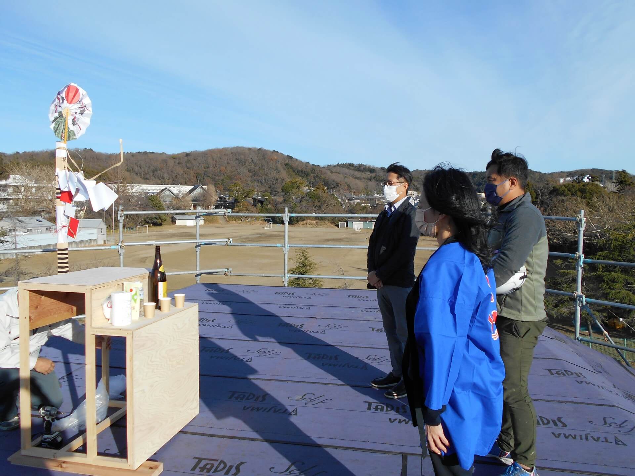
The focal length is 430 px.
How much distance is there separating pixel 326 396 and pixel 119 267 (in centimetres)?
133

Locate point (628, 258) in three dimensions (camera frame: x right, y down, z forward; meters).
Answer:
(10.82, 0.73, 14.84)

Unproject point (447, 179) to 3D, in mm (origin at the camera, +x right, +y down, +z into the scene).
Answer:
(381, -170, 1247)

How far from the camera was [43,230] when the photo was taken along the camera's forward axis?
16.7m

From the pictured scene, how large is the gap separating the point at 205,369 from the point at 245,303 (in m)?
1.76

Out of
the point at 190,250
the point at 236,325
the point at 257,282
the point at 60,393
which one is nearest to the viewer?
the point at 60,393

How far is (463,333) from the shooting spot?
44.9 inches

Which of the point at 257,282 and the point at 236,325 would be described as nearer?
the point at 236,325

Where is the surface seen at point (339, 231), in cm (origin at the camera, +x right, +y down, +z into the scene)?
(189, -55, 3672)

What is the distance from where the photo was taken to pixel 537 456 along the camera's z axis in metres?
1.89

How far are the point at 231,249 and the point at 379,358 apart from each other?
2821 cm

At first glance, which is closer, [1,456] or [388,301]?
[1,456]

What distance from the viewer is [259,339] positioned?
11.4 ft

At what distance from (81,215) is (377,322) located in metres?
7.15

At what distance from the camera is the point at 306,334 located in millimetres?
3602

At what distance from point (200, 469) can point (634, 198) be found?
2617 cm

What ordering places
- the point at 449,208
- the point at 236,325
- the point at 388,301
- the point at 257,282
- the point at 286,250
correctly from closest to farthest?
the point at 449,208 → the point at 388,301 → the point at 236,325 → the point at 286,250 → the point at 257,282

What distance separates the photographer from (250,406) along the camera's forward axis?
92.0 inches

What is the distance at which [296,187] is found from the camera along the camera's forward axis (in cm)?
6950

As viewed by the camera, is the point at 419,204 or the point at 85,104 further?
the point at 85,104

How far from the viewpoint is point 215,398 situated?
8.02 ft

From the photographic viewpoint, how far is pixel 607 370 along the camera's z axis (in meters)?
3.22

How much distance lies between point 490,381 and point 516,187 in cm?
88
